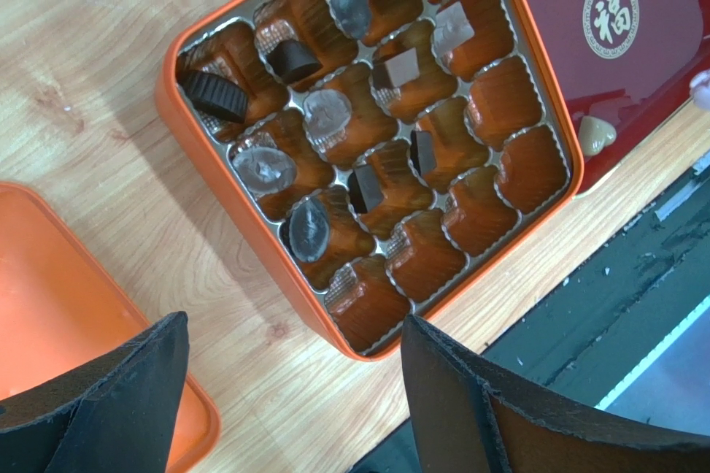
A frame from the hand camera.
> Would pulling the dark red tray seen at [687, 35] to the right bring it closer to the centre of the photo?
No
> Counting pixel columns from the left edge, does the dark red tray seen at [687, 35] come before the middle column?
No
